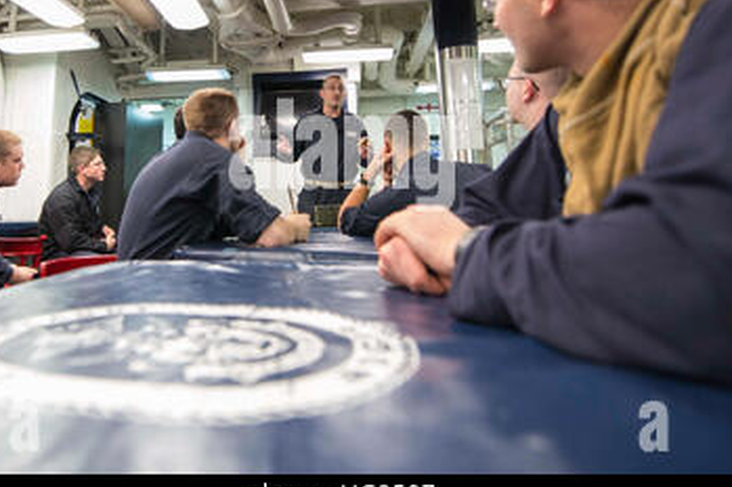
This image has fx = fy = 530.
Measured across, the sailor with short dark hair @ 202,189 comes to forty-eight centimetres.
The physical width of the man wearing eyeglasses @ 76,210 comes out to forty-nine centimetres.
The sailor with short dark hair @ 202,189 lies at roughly one hundred eighty-two centimetres from the camera.
